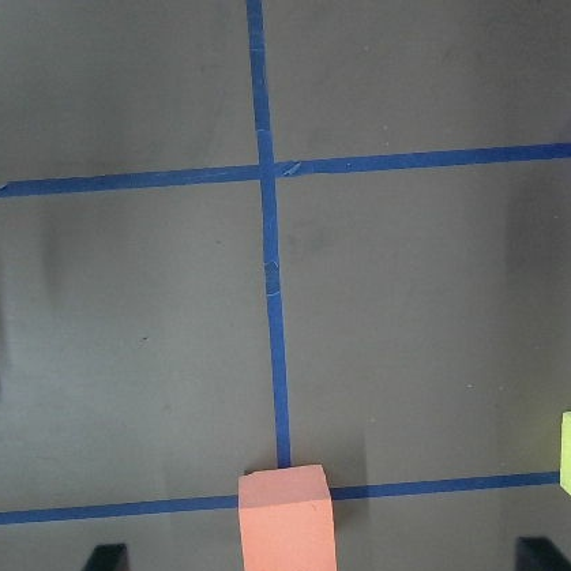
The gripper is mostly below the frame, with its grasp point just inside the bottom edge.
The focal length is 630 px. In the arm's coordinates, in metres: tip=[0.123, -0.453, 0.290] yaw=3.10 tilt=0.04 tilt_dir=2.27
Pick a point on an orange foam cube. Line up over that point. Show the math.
Orange foam cube: pixel (285, 504)
Where the gripper would land: (278, 351)
Gap right in the image ~ 0.000 m
Gap up in the image ~ -0.091 m
Image right, in the arm's axes = (cos(yaw), sin(yaw)) = (cos(3.10), sin(3.10)) = (-0.999, 0.042)
Image up, in the arm's axes = (-sin(yaw), cos(yaw)) = (-0.042, -0.999)
Move = gap right * image right + gap up * image up = 0.000 * (-0.999, 0.042) + (-0.091) * (-0.042, -0.999) = (0.004, 0.091) m
New position = tip + move = (0.123, -0.453) + (0.004, 0.091) = (0.127, -0.362) m
Length of the move = sqrt(0.004**2 + 0.091**2) = 0.091 m
Lined up already (within 0.02 m)? 0.091 >= 0.02, so no
